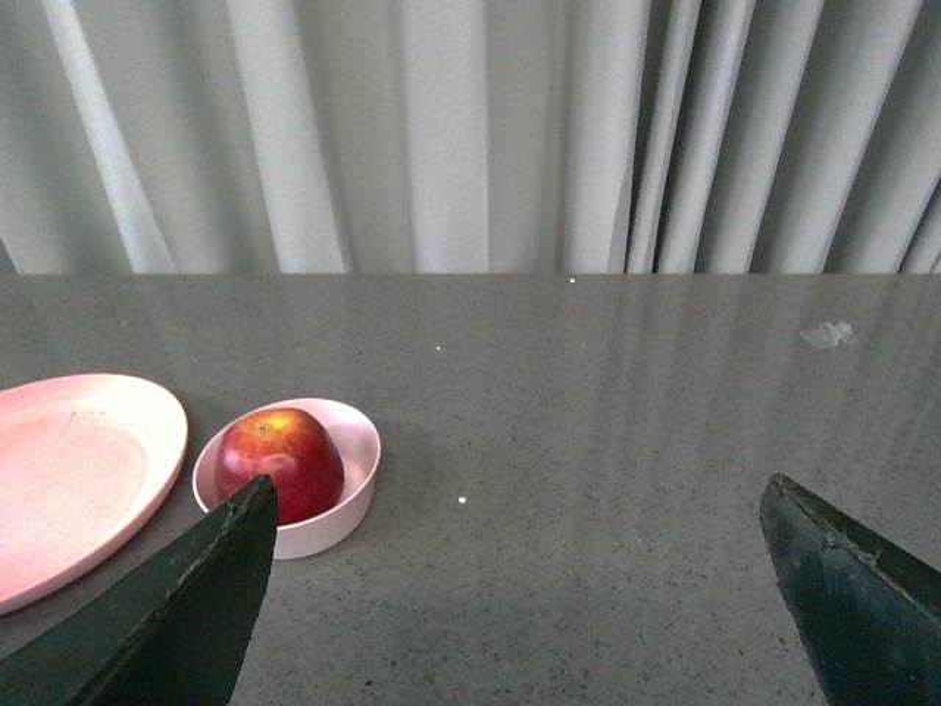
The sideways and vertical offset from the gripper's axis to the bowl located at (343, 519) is 9 centimeters to the left and 20 centimeters down.
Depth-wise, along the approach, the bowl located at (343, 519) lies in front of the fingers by 19 centimeters.
